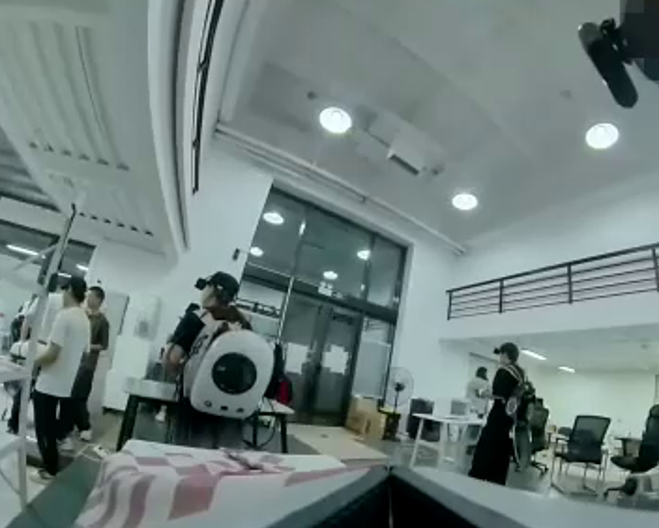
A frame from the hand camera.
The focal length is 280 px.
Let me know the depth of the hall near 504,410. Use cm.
~216.7 cm
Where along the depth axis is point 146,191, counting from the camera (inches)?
~102.5 in
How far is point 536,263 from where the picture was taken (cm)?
~467.2 cm
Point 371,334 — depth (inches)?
~225.2 in
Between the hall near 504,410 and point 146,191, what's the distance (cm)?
~408.9 cm
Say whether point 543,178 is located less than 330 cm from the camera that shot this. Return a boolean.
False
